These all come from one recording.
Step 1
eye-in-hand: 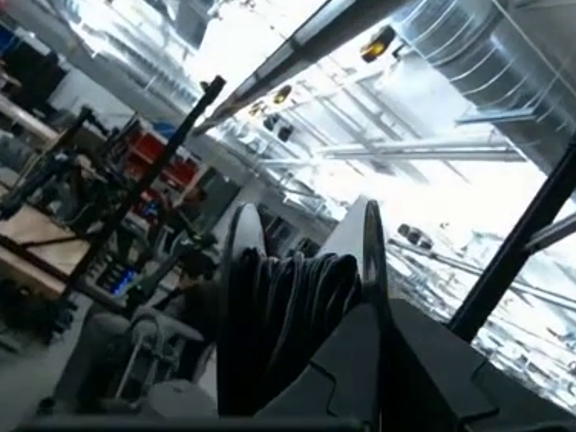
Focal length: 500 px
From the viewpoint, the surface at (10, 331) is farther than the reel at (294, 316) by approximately two hundred ninety-eight centimetres.
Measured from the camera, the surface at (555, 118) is two hundred sixty-nine centimetres away.
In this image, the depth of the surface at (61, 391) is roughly two hundred seventy-three centimetres.
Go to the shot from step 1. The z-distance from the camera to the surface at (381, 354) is eight centimetres.
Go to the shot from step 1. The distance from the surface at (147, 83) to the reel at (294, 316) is five hundred eighty-two centimetres.
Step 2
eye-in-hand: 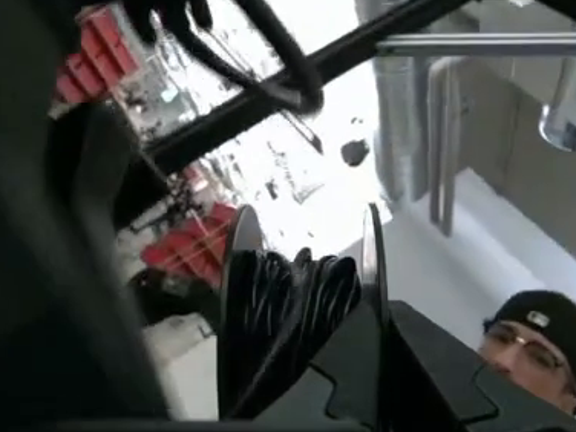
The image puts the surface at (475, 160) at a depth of three hundred fifty-eight centimetres.
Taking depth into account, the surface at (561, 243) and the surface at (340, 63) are three hundred twenty-two centimetres apart.
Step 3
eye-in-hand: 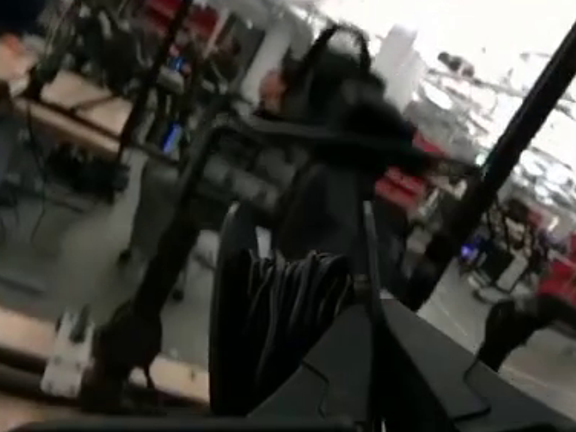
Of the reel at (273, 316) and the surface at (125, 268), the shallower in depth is the reel at (273, 316).
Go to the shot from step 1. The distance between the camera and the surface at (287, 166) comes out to five hundred forty-six centimetres.
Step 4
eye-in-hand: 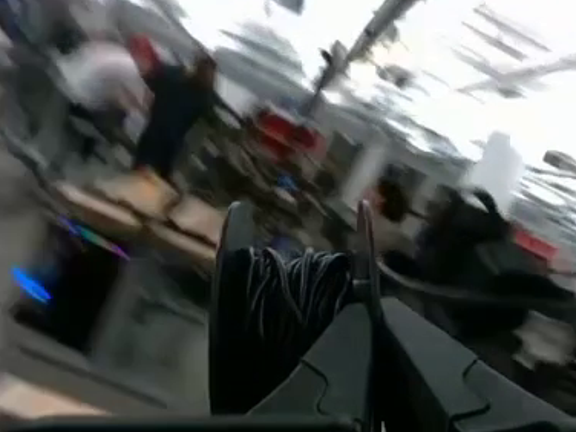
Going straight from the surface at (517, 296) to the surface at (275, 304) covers twenty-four centimetres.
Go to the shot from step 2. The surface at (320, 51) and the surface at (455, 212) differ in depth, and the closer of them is the surface at (320, 51).
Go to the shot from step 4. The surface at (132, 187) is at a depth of two hundred sixty-five centimetres.
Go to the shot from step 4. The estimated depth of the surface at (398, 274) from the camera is forty-one centimetres.
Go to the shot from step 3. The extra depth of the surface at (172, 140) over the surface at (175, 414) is two hundred one centimetres.
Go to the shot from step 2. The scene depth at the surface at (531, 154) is three hundred eleven centimetres.
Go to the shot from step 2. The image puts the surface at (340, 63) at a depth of sixty-two centimetres.
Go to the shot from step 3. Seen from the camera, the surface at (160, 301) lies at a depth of seventy-two centimetres.
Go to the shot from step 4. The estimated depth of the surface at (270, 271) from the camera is twelve centimetres.
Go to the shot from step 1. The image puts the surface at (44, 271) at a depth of two hundred seven centimetres.
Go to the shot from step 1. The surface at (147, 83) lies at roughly five hundred fifty-five centimetres from the camera.
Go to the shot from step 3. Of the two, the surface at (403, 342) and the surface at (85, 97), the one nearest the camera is the surface at (403, 342).
